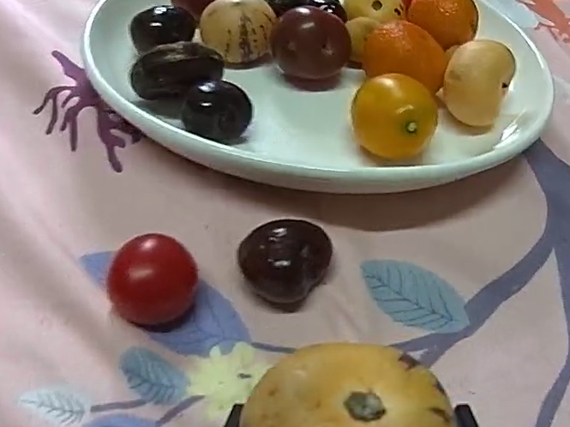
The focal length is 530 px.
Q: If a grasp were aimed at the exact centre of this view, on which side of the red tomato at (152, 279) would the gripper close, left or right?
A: Right.
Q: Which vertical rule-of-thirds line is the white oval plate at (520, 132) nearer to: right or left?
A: Right.
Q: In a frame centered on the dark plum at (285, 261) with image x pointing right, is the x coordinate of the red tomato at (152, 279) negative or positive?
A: Negative.
